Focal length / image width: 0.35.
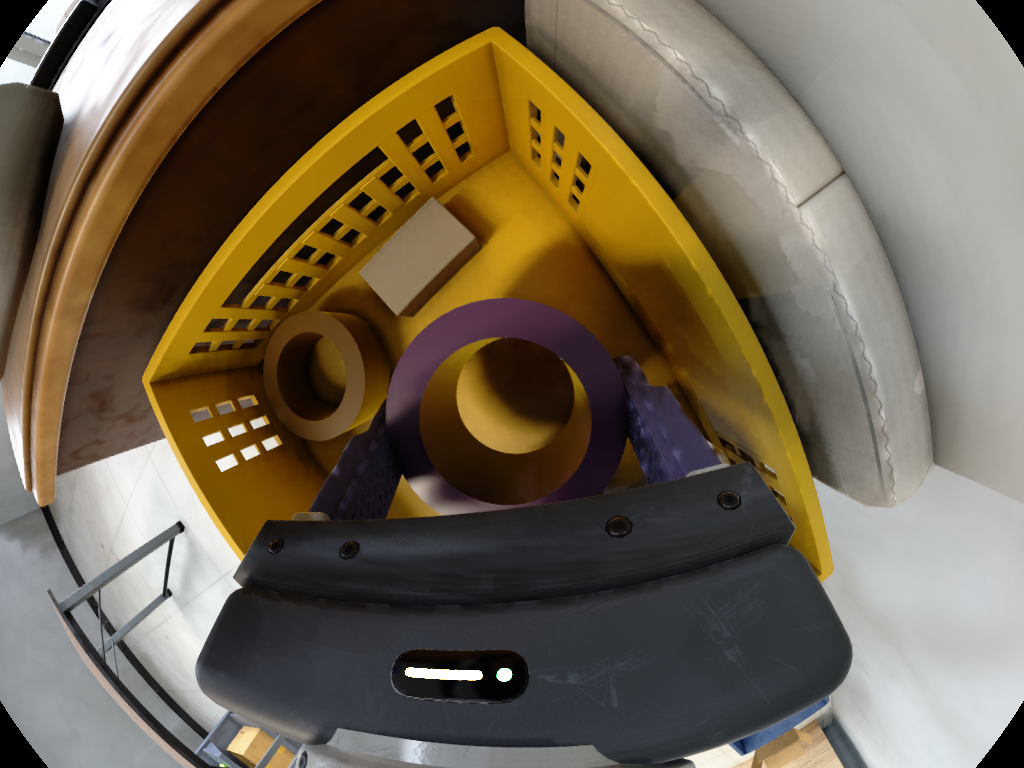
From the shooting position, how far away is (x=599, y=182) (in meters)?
0.12

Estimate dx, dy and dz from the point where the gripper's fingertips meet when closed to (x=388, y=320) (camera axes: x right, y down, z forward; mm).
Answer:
(-75, -45, 62)

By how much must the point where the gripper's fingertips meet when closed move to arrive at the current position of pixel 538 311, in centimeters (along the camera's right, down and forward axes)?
(1.0, -2.9, -3.5)

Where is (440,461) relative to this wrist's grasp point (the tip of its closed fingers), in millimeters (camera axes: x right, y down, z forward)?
(-26, 24, -18)

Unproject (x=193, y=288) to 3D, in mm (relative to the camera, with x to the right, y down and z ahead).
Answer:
(-147, -44, 118)

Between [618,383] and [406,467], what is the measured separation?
3.20 inches

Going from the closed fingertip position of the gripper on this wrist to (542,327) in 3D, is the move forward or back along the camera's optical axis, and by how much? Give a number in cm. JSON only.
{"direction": "back", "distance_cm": 3.5}

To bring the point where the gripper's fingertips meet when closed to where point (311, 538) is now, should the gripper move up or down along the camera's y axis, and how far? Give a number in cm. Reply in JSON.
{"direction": "down", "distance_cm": 2.8}

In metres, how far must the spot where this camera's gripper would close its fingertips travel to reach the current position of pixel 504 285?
0.08

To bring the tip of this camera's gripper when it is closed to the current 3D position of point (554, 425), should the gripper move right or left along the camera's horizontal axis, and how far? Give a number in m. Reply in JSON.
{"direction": "right", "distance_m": 0.027}

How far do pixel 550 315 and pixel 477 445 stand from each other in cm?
8.7

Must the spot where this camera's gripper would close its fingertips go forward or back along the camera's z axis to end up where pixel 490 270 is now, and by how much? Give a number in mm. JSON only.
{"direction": "forward", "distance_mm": 54}

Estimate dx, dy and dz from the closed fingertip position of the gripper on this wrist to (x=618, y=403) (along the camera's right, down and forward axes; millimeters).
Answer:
(38, 1, -34)

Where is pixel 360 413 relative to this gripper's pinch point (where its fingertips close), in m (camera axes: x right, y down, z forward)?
(-0.084, 0.011, 0.039)

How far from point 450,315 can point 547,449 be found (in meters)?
0.09

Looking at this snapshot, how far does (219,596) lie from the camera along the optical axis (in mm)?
1020

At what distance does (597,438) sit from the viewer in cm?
12.1

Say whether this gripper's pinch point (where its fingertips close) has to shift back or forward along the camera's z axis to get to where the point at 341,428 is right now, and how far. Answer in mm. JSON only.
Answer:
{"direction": "forward", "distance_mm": 37}

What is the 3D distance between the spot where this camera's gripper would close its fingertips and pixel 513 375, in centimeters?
6.2

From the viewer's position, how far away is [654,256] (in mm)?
128
